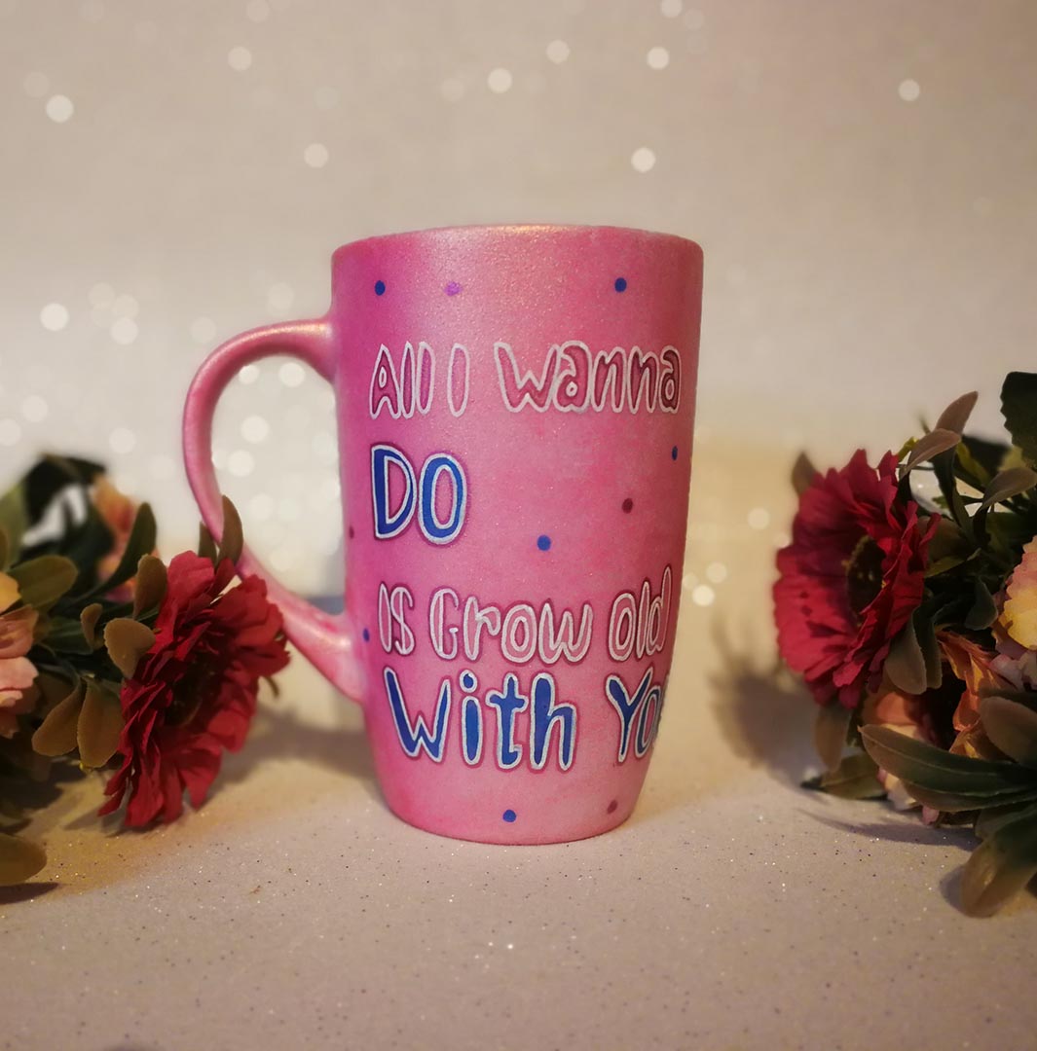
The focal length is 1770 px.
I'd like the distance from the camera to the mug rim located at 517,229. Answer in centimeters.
37.7 cm
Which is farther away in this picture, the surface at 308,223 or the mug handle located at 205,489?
the surface at 308,223
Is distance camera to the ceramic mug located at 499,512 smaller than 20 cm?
nope
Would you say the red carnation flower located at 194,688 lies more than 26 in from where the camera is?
nope
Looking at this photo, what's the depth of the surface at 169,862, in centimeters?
39.2 cm
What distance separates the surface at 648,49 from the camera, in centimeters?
52.7 cm
